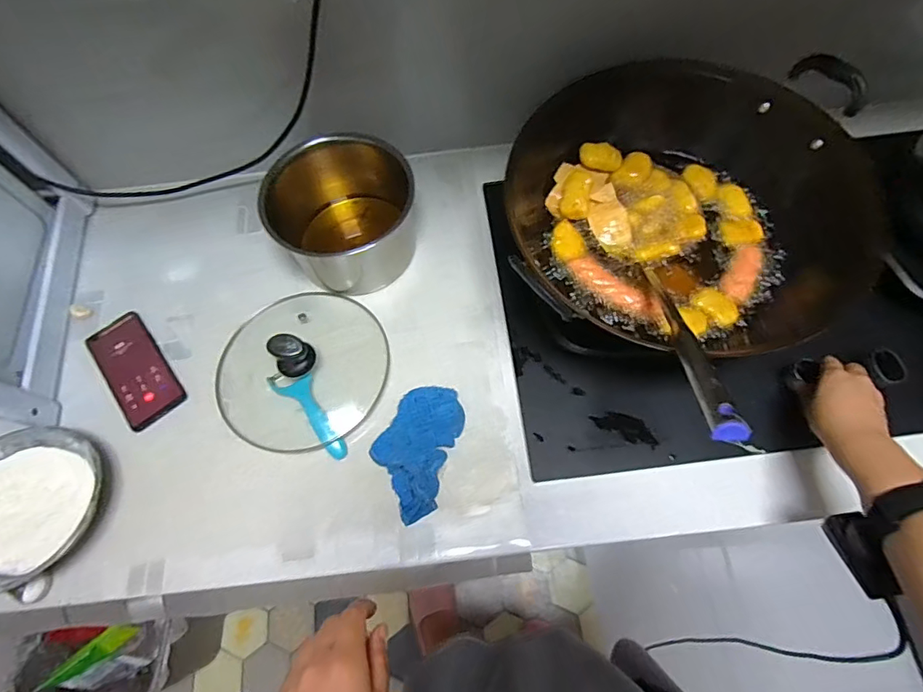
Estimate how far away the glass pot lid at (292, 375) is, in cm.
62.1
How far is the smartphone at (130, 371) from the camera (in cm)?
65.8
